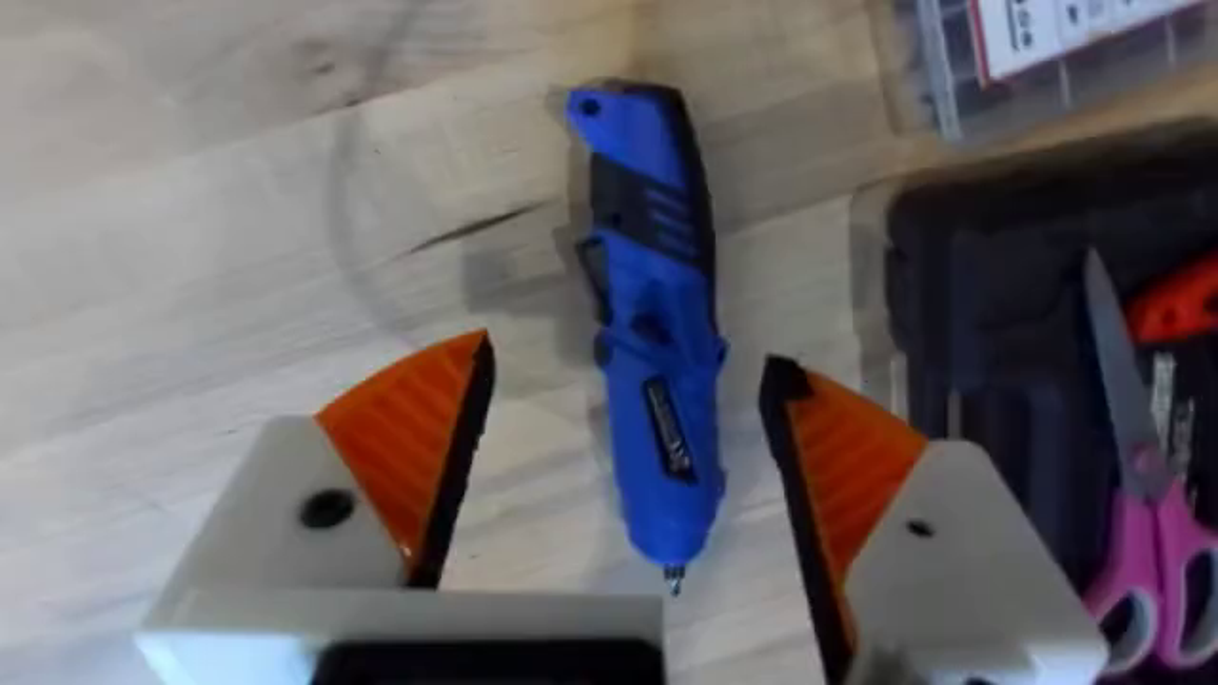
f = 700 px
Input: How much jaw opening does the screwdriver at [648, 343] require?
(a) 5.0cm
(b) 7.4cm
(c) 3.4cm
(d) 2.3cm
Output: a
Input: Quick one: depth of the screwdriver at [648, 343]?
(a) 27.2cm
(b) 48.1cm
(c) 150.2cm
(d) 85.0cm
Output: a
